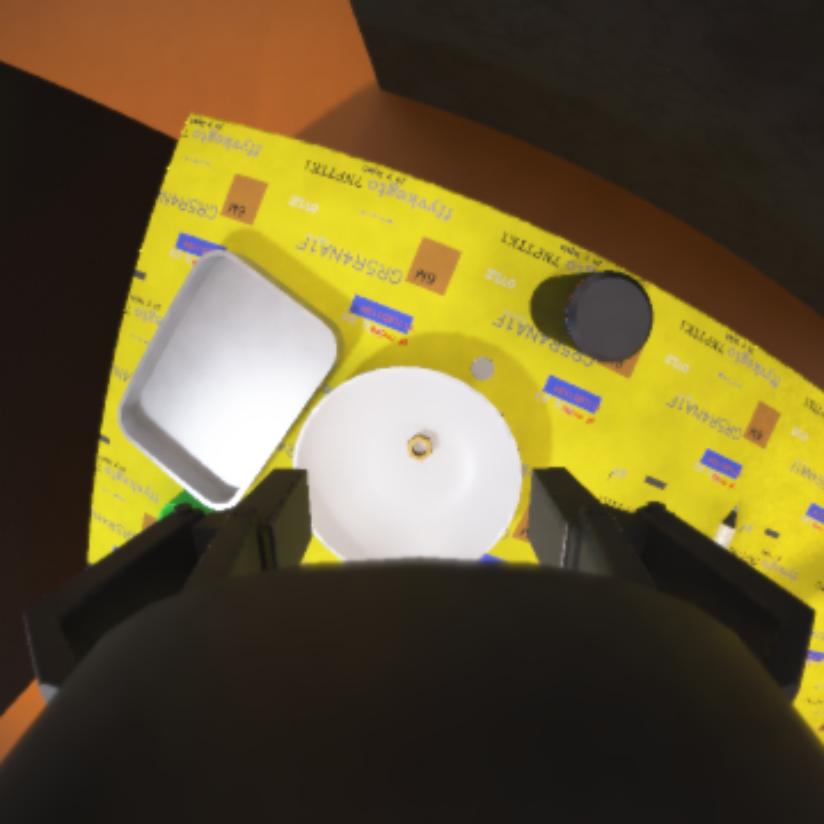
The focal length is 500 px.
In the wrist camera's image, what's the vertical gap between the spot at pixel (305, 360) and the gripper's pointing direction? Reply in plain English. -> Offset is 0.8 centimeters up.
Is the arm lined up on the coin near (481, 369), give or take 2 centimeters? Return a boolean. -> false
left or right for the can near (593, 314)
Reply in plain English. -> From what I can see, right.
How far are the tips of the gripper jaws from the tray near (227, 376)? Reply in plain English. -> That's about 32.6 centimeters.
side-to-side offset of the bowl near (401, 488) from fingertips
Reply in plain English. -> Estimate: 1.5 centimeters left.
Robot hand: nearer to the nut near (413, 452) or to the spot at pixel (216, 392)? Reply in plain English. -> The nut near (413, 452) is the nearer one.
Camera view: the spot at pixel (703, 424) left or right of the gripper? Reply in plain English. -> Right, judging by the image.
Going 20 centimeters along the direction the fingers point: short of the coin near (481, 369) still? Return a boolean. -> true
